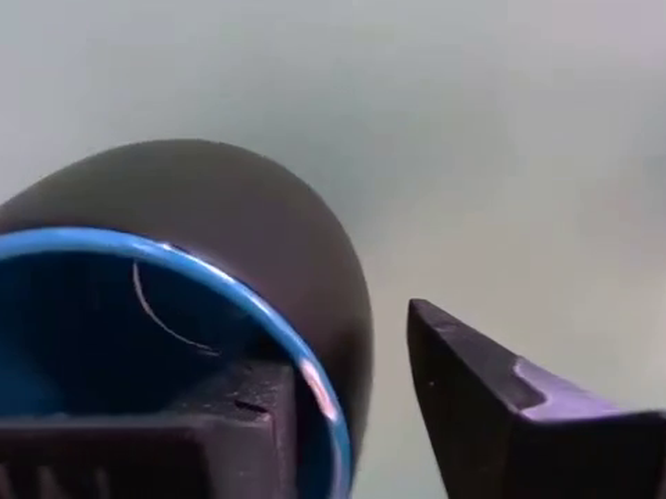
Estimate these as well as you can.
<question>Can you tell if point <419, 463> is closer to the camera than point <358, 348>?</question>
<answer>no</answer>
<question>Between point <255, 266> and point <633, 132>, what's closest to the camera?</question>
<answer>point <255, 266></answer>
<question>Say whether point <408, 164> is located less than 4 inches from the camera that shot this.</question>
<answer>no</answer>
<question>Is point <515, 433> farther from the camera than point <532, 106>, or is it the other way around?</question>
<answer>point <532, 106></answer>
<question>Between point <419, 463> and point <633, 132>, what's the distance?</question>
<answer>~6.5 inches</answer>
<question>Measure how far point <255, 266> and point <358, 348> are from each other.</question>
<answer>~1.3 inches</answer>
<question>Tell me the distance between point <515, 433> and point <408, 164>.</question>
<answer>~4.8 inches</answer>
